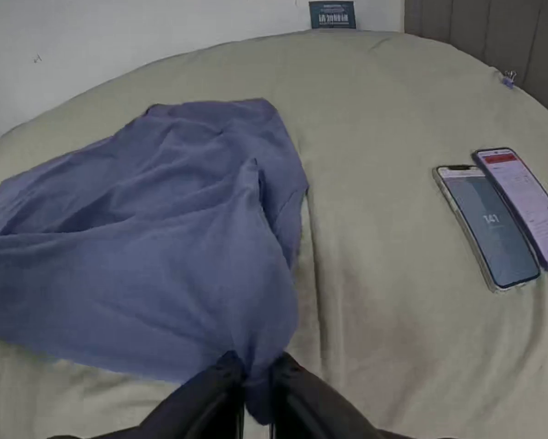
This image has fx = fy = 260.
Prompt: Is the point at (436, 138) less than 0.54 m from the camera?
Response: yes

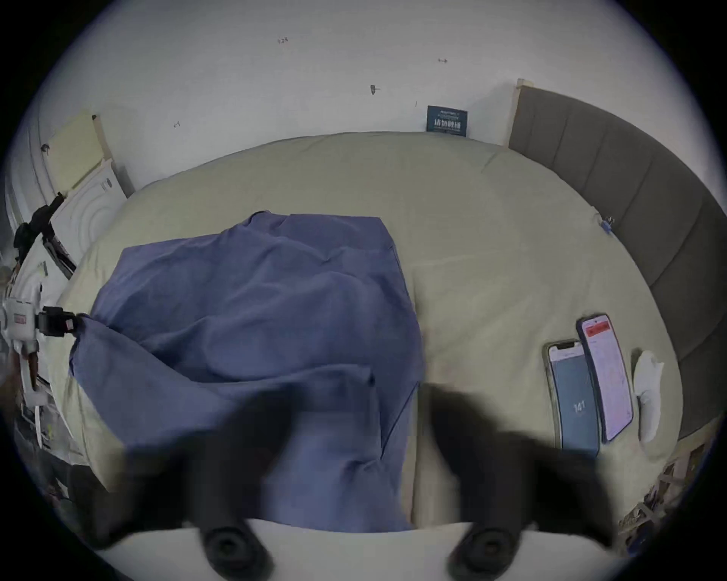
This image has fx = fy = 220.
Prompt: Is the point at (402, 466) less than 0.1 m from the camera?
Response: no

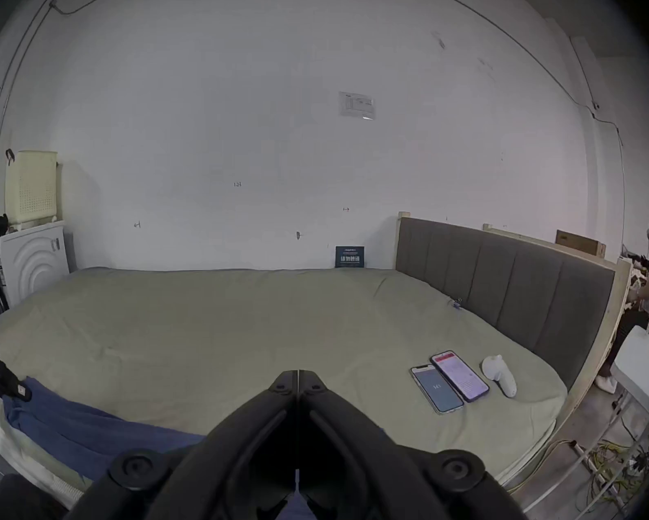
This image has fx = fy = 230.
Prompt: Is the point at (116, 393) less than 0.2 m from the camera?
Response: no

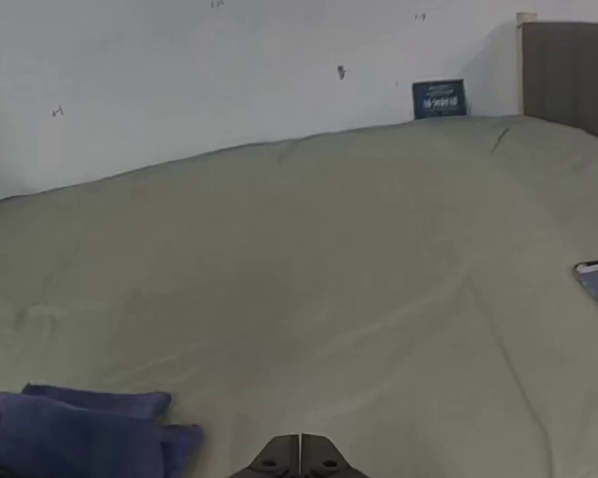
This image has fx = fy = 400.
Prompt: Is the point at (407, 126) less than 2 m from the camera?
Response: yes

